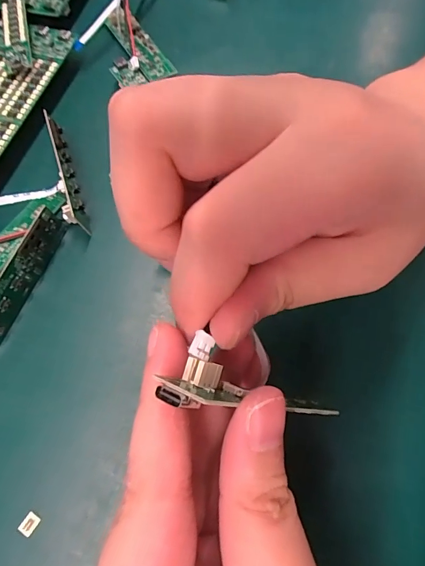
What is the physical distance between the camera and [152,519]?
8.1cm

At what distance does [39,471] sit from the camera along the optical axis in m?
0.179

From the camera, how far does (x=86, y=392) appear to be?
7.62 inches

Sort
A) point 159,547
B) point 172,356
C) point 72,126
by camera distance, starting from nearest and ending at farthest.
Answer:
point 159,547 → point 172,356 → point 72,126

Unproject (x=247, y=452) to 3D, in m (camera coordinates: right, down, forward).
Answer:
(0.008, 0.039, 0.087)

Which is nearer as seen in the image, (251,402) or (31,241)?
(251,402)

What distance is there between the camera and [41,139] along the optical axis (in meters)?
0.240

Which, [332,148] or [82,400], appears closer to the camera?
[332,148]

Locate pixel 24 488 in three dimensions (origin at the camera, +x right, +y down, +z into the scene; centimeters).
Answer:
(-8.7, 9.5, 17.6)

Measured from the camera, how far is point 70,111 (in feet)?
0.875

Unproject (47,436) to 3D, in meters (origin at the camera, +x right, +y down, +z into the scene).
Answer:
(-0.081, 0.076, 0.187)

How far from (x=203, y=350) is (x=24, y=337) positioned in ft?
0.476

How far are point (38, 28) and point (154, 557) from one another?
329 millimetres

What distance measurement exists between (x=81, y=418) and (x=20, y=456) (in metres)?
0.033

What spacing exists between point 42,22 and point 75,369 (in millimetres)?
262

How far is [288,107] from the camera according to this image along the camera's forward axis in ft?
0.285

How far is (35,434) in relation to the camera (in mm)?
187

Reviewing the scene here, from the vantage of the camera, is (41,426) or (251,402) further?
(41,426)

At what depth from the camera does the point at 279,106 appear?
8.7 cm

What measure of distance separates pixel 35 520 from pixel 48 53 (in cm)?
28.5

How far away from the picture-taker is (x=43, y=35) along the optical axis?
0.270 metres

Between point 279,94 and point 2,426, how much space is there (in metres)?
0.195

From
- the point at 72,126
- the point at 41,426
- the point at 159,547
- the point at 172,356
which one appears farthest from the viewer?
the point at 72,126
